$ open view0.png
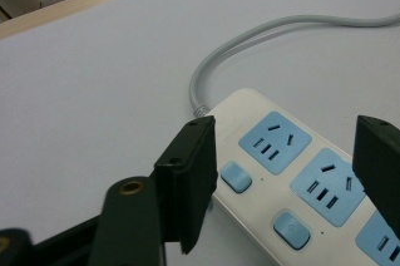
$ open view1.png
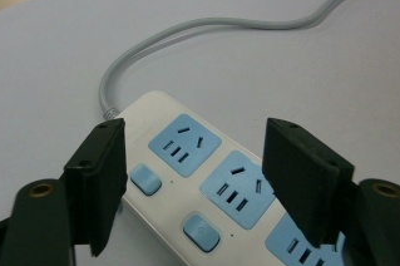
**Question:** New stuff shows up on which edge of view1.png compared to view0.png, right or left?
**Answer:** right

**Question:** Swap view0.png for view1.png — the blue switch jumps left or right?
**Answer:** left

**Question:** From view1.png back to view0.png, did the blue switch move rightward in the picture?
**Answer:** yes

